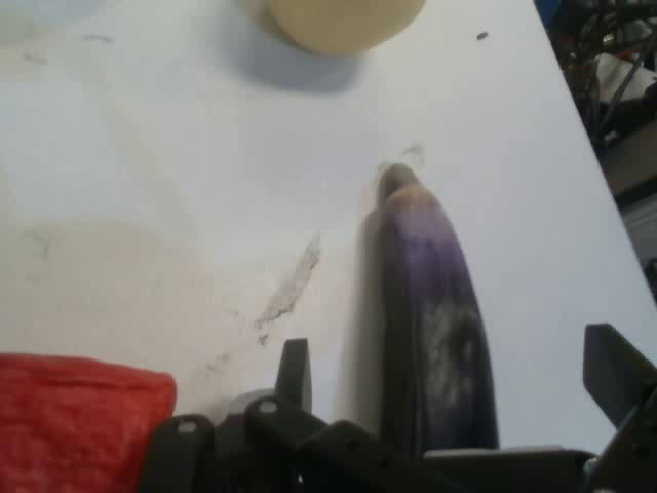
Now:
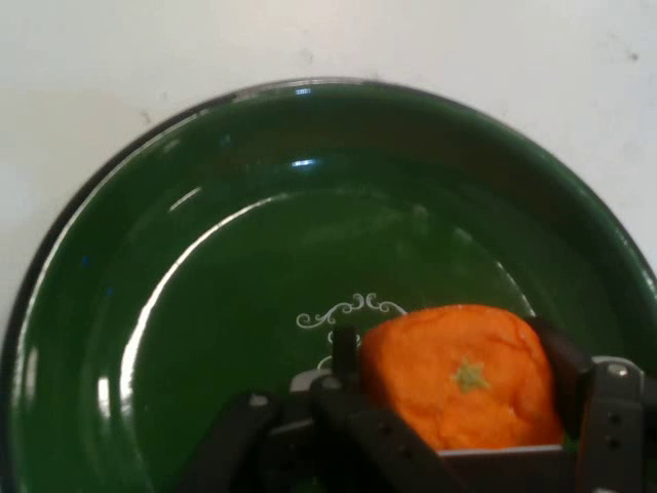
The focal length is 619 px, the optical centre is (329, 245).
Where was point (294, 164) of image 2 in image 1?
out of view
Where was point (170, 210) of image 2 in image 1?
out of view
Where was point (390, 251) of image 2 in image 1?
out of view
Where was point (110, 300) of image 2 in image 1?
out of view
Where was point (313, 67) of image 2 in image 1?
out of view
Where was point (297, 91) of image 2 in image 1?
out of view
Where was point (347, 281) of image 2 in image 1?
out of view
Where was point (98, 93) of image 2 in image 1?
out of view
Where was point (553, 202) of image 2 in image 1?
out of view
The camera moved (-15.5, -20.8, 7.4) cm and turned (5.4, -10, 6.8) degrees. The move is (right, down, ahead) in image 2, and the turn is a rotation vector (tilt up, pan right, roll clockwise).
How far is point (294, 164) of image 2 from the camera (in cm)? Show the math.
Match in image 1: out of view, so can't triangulate
Estimated depth ≈ 25.3 cm
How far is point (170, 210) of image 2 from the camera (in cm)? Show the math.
Match in image 1: out of view, so can't triangulate
Estimated depth ≈ 23.1 cm
